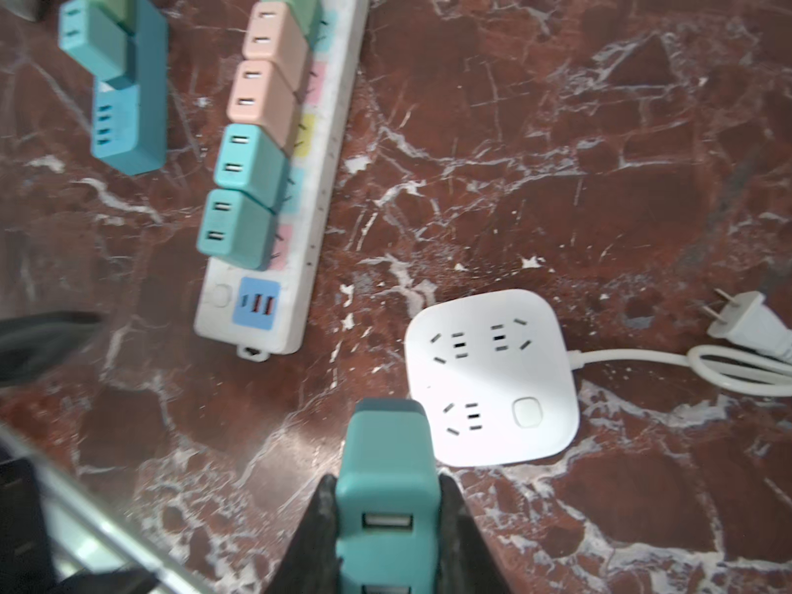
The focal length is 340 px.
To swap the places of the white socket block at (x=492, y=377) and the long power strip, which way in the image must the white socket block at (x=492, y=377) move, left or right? left
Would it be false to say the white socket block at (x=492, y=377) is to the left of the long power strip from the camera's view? yes
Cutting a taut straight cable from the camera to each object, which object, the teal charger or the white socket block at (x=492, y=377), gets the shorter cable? the teal charger
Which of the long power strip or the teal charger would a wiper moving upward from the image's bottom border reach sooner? the teal charger
